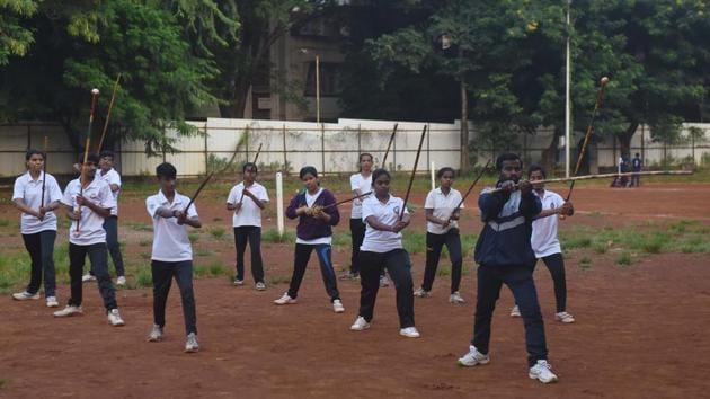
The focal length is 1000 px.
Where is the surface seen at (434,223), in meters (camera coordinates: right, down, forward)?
(0.95, 0.29, 11.98)

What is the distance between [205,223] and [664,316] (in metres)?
14.3

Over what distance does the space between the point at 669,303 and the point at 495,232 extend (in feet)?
15.6

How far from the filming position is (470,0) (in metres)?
47.2

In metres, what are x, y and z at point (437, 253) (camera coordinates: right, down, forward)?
(1.01, 0.65, 12.24)

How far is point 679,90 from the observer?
152 ft

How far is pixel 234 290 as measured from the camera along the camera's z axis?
13.4m

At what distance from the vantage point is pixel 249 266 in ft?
51.5

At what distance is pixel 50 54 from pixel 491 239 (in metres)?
27.1

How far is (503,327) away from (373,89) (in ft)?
135

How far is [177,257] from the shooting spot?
9.36 metres

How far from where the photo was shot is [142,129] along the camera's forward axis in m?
32.5

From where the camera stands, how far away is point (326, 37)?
53.7m

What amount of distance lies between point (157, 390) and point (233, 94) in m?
39.4

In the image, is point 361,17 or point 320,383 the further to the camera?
point 361,17

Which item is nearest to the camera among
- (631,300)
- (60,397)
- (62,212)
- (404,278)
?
(60,397)

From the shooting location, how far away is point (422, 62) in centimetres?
4650

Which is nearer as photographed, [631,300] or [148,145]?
[631,300]

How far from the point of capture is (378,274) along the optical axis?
1020 centimetres

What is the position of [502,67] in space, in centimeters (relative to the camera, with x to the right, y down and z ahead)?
(674, -606, 4584)

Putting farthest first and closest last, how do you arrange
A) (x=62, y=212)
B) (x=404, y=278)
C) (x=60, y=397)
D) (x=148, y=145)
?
(x=148, y=145), (x=62, y=212), (x=404, y=278), (x=60, y=397)

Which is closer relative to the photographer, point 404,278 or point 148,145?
point 404,278

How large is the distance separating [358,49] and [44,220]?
137 ft
